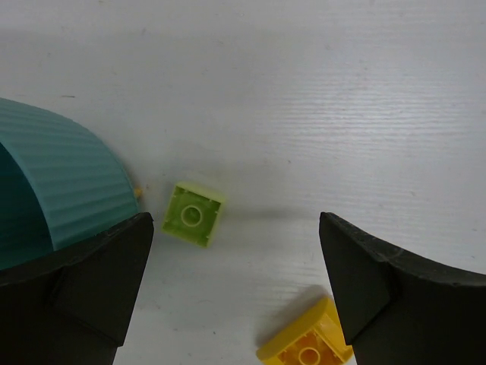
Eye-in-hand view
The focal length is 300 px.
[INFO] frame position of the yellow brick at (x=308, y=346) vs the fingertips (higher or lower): lower
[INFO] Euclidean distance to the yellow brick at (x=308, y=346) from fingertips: 9.9 centimetres
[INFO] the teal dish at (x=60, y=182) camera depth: 12.3 centimetres
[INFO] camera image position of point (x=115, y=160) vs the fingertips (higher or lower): higher
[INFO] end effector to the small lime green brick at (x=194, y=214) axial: 1.9 centimetres
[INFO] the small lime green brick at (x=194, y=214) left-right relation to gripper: left
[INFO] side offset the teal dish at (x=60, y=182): 7.1 centimetres left
